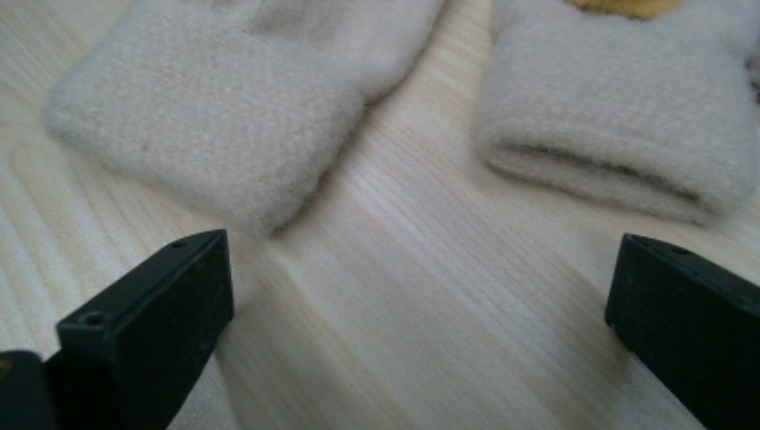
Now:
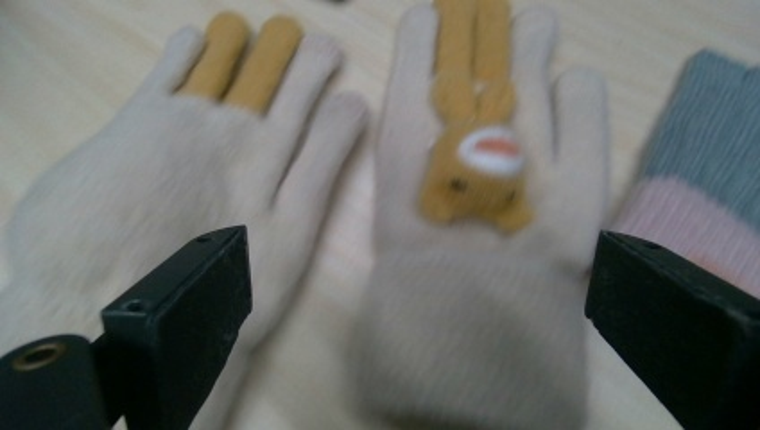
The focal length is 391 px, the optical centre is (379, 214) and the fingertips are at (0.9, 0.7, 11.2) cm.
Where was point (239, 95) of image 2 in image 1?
out of view
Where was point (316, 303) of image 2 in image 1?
[431, 81]
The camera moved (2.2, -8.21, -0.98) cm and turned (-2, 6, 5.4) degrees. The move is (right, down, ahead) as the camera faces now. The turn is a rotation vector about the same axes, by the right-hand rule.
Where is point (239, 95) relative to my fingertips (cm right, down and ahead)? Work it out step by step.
Same point in image 1: out of view, so can't triangulate
Depth ≈ 16.4 cm
Right of the camera = (x − centre x) × depth ÷ focal length = (239 − 379) × 16.4 ÷ 391 = -5.9 cm
Down from the camera = (y − centre y) × depth ÷ focal length = (95 − 214) × 16.4 ÷ 391 = -5.0 cm
Offset = (right, down, depth) − fingertips = (-5.9, -5.0, 16.4) − (0.9, 0.7, 11.2) = (-6.8, -5.7, 5.2) cm
Is that point where the fingertips would close? no
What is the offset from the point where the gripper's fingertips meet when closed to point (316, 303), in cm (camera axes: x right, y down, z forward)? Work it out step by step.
Same point in image 1: (431, 81)
Lens distortion: small
Corrected for the turn = (431, 81) rotated by (2, -6, -5.4) degrees = (377, 64)
Shift in y = 64 − 303 = -239 px
Pixels from centre = 64 − 214 = -150 px
Depth = (focal length × move down − pixels from centre × move ahead) ÷ shift = (391 × (-8.21) − (-150) × (-0.98)) ÷ (-239) = (-3210.11 − 147) ÷ (-239) = -3357.11 ÷ (-239) = 14.0 cm
Right of the camera = (x − centre x) × depth ÷ focal length = (316 − 379) × 14.0 ÷ 391 = -2.3 cm
Down from the camera = (y − centre y) × depth ÷ focal length = (303 − 214) × 14.0 ÷ 391 = 3.2 cm
Offset = (right, down, depth) − fingertips = (-2.3, 3.2, 14.0) − (0.9, 0.7, 11.2) = (-3.2, 2.5, 2.8) cm
Is that point where the fingertips would close? no
